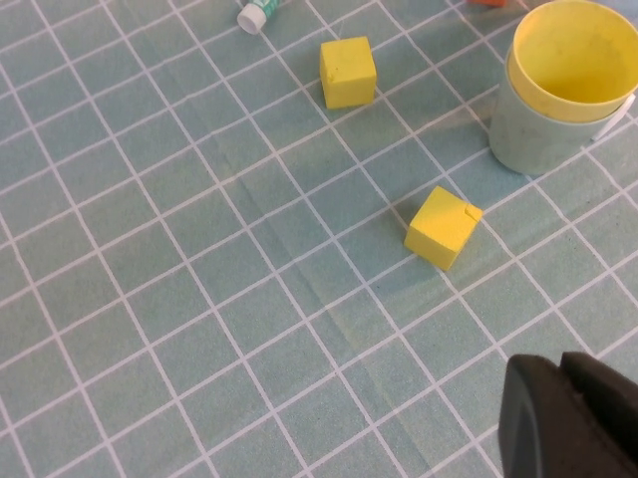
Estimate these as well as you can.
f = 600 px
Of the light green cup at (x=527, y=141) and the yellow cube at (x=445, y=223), the light green cup is taller.
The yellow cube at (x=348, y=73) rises 37 mm from the table.
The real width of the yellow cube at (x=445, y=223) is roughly 35 mm.
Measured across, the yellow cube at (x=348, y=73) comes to 40 mm.
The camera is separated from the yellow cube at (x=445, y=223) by 386 mm.
